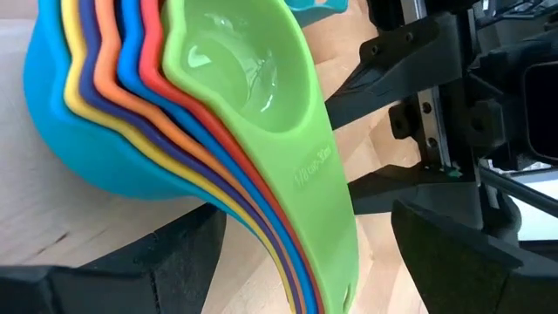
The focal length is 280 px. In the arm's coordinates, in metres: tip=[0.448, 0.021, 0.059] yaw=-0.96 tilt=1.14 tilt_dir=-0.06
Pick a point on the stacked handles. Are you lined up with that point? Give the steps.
Stacked handles: pixel (322, 218)
Going straight down, the gripper lands at: (211, 227)
Error right in the image: about -0.007 m, ignoring height (the point only appears right of the landing spot because of the viewpoint)
Error up in the image: about -0.007 m, ignoring height (the point only appears above the landing spot because of the viewpoint)
Image right, in the arm's axes = (cos(yaw), sin(yaw)) = (cos(-0.96), sin(-0.96)) = (0.574, -0.819)
Image up, in the arm's axes = (-sin(yaw), cos(yaw)) = (0.819, 0.574)
Move = error right * image right + error up * image up = -0.007 * (0.574, -0.819) + (-0.007) * (0.819, 0.574) = (-0.010, 0.002) m
Target = tip + move = (0.448, 0.021) + (-0.010, 0.002) = (0.438, 0.023) m
Length of the move = sqrt((-0.010)^2 + 0.002^2) = 0.010 m
Lined up (within 0.02 m)? 0.010 < 0.02, so yes
